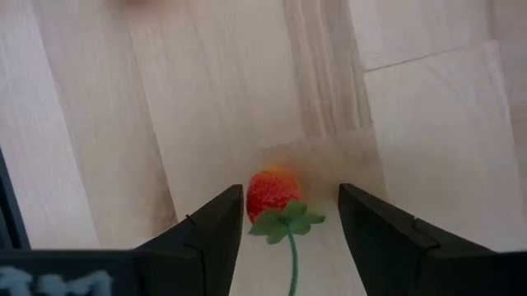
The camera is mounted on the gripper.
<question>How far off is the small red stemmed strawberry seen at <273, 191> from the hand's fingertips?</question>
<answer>12 mm</answer>
